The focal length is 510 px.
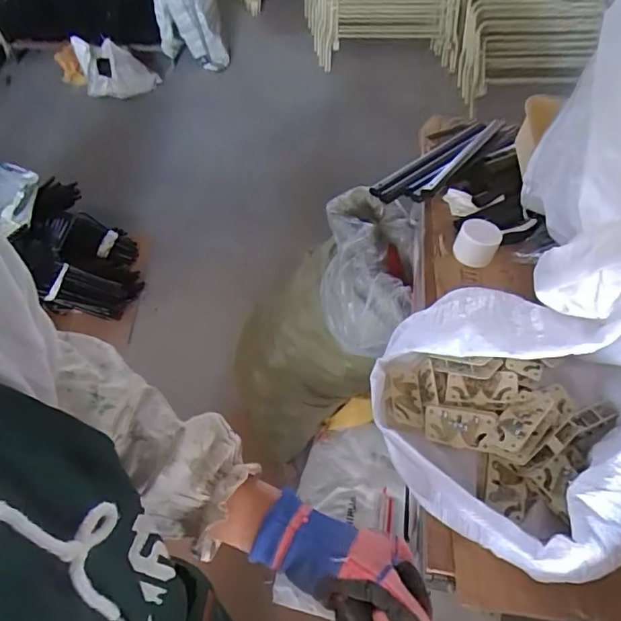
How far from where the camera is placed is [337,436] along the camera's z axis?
1585mm

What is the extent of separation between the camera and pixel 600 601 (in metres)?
0.489

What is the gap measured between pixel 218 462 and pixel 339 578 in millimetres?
126

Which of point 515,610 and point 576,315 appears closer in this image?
point 515,610

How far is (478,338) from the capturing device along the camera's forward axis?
0.586 m

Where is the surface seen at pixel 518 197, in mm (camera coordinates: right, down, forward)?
(364, -197, 896)

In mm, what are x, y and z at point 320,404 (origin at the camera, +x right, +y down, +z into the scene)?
(28, 255, 1392)

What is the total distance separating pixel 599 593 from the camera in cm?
49.4

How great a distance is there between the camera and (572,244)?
52.0 centimetres

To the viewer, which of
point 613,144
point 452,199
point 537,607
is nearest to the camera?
point 537,607

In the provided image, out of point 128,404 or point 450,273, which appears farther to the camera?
point 450,273

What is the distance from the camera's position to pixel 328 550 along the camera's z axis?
14.48 inches

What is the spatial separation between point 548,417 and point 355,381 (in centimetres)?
77.8

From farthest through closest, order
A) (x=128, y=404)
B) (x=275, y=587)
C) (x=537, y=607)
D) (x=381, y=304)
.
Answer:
(x=275, y=587)
(x=381, y=304)
(x=537, y=607)
(x=128, y=404)

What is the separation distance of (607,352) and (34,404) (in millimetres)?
533

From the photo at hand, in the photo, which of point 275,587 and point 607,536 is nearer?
point 607,536

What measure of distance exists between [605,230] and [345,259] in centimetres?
74.6

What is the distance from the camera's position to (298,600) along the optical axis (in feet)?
4.124

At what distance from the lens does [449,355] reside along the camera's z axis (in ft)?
1.984

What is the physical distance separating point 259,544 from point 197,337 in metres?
1.982

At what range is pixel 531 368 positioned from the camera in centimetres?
60.1

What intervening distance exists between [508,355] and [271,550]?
332 mm

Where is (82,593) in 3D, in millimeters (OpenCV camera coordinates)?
(-107, 133, 241)
